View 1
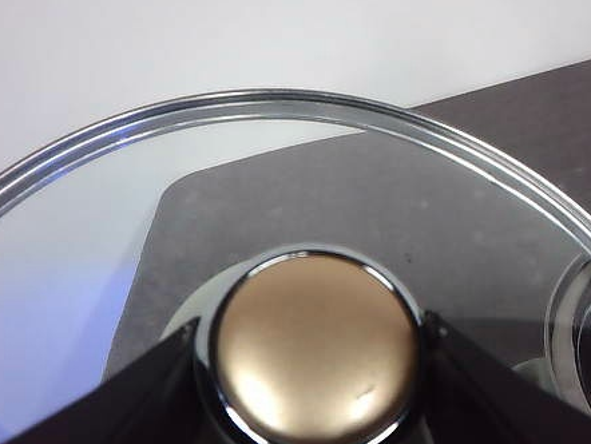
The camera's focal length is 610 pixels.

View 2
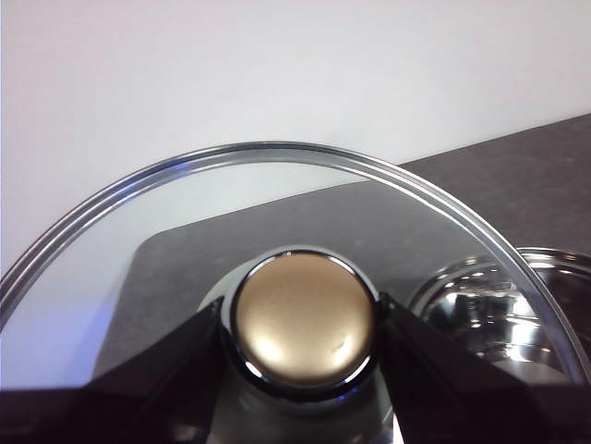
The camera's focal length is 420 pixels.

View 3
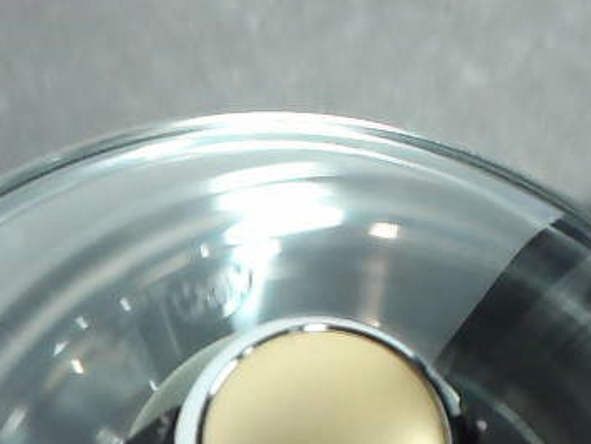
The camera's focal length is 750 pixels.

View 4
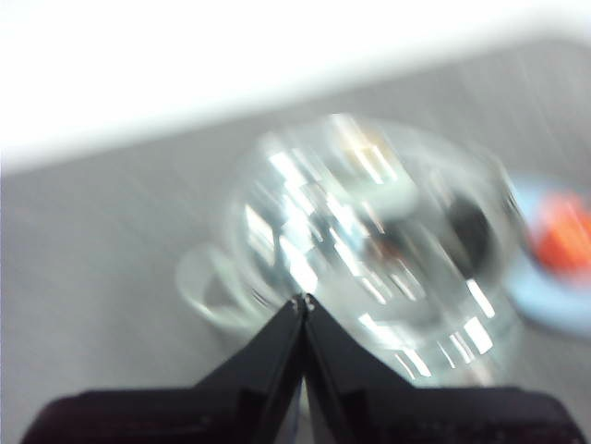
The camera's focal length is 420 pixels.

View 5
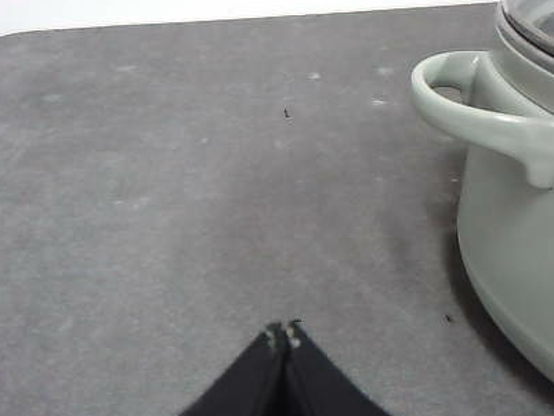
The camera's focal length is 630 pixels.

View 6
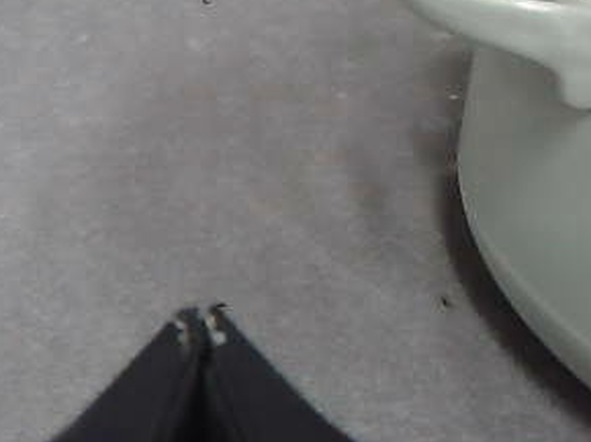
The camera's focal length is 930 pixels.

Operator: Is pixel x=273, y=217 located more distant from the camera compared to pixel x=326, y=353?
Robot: yes
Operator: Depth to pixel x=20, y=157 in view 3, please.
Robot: 0.423m
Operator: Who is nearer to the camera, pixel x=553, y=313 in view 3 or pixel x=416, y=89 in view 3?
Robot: pixel x=553, y=313 in view 3
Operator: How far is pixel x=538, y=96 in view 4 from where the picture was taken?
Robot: 0.727m
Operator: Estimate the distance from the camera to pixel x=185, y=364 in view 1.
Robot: 0.108m
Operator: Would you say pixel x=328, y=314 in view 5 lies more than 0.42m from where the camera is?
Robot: no
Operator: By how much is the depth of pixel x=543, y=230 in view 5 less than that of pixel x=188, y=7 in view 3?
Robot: 0.270m
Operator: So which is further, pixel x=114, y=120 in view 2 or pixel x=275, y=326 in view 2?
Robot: pixel x=114, y=120 in view 2
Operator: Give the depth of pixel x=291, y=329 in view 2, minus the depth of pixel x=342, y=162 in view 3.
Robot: -0.091m
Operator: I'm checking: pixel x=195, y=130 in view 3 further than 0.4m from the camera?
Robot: no
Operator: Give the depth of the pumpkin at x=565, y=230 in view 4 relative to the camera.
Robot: 0.415m
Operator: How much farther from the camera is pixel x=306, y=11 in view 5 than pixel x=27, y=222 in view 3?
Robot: 0.575m
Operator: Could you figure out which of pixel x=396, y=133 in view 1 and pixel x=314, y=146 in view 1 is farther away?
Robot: pixel x=314, y=146 in view 1
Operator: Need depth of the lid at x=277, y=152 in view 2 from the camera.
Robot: 0.186m
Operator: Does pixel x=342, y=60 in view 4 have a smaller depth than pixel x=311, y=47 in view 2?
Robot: no
